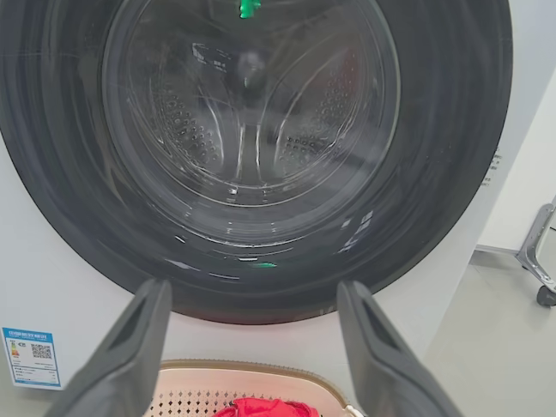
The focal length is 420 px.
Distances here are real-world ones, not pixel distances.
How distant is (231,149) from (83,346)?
12.63 inches

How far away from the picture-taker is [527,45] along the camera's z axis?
1.343ft

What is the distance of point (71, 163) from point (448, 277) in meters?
0.444

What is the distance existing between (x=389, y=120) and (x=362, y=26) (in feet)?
0.295

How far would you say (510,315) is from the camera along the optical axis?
1.034 m

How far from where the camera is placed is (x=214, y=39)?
0.418 meters

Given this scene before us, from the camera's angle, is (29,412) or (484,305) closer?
(29,412)

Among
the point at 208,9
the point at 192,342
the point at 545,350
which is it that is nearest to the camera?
the point at 208,9

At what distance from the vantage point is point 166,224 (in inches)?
17.93

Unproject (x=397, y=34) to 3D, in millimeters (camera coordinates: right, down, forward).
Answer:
(107, -154, 392)

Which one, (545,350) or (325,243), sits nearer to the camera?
(325,243)

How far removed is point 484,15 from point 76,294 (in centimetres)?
50.4

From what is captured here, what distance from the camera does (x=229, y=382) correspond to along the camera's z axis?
519mm

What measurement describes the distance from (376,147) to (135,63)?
25.4 cm

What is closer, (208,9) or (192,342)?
(208,9)

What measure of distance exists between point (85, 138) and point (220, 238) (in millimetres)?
175

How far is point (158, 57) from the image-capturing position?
421mm

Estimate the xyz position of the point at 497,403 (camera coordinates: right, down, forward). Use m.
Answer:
(0.405, 0.359, 0.742)

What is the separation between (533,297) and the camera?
1139 mm

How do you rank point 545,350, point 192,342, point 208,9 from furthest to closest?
point 545,350
point 192,342
point 208,9

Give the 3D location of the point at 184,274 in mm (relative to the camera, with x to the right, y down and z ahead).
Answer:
(-101, 73, 447)

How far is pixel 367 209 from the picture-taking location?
17.52 inches

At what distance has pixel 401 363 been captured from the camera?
0.243 feet
